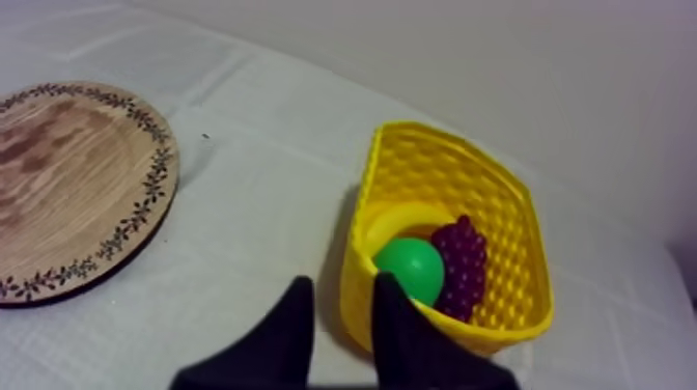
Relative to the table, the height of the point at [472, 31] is 154 mm.
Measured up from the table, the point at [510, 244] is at 63 mm.
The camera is 297 mm above the table.
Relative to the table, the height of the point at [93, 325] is 0 mm.
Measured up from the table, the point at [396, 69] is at 46 mm.
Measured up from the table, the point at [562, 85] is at 148 mm.
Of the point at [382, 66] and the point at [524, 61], the point at [524, 61] is higher.
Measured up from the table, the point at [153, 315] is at 0 mm.
